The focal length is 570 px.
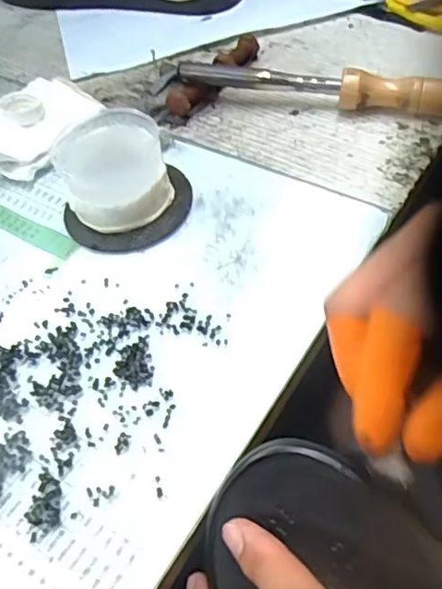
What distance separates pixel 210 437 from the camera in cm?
27.8

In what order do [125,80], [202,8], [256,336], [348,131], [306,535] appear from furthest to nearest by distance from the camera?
[202,8] → [125,80] → [348,131] → [256,336] → [306,535]

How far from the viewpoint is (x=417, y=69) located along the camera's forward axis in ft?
1.491

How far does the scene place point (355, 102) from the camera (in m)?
0.409

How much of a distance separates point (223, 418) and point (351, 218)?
5.89 inches

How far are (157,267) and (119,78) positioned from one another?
0.229 m

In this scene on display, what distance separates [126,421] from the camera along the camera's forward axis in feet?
0.944

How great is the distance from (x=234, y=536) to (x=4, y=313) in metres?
0.183

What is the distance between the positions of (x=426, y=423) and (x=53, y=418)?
0.180 metres

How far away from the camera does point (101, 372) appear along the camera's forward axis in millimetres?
306

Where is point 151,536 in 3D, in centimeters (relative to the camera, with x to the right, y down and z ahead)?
(-2.9, 10.4, 25.7)

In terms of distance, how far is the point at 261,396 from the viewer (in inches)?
11.27

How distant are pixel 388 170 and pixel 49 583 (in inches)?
12.14

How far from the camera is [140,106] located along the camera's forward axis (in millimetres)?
467

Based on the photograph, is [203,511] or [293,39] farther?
[293,39]

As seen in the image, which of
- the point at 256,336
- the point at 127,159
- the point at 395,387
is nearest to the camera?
the point at 395,387

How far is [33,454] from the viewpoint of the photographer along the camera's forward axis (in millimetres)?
285

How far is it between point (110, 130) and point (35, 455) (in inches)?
7.82

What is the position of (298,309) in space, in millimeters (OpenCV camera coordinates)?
(43, 8, 314)

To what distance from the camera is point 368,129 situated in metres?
0.413

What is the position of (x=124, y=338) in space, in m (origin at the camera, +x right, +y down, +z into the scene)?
(-0.052, 0.023, 0.317)

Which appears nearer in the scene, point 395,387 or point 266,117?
point 395,387

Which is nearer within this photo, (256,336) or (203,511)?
(203,511)
